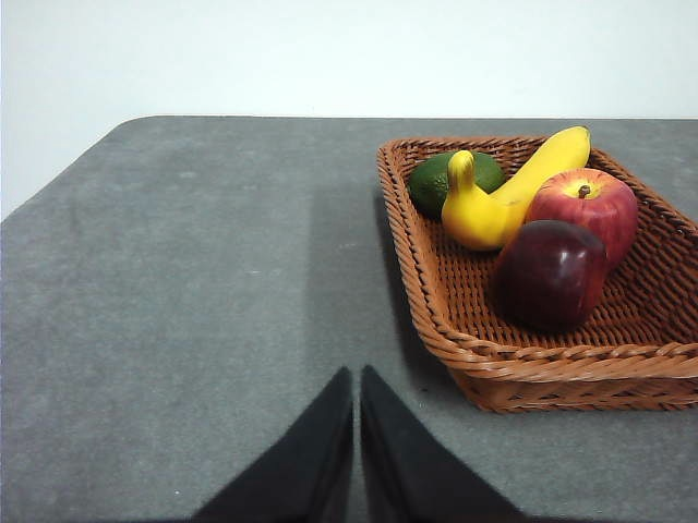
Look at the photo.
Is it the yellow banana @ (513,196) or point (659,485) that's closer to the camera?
The nearer one is point (659,485).
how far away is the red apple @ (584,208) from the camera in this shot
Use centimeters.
The camera is 31.4 cm from the red apple @ (584,208).
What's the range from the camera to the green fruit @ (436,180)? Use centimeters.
Close to 39.9 cm.
